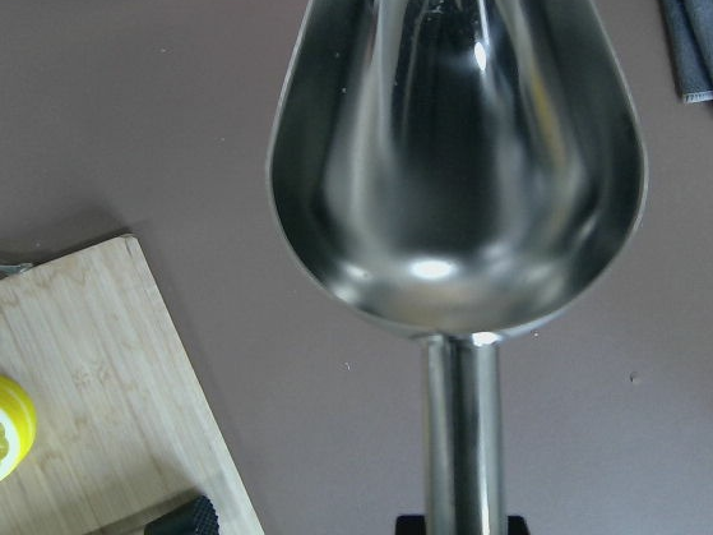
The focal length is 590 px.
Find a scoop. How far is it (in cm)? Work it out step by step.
Location: (457, 165)
Edges: (282, 228), (632, 228)
Apparent span = 632 - 282 = 350 px
Actual span ≈ 8.6 cm
Distance = focal length * actual span / apparent span = 590 * 8.6 / 350 = 14.5 cm
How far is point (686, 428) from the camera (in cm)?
41.1
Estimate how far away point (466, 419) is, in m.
0.108
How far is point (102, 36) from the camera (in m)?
0.357
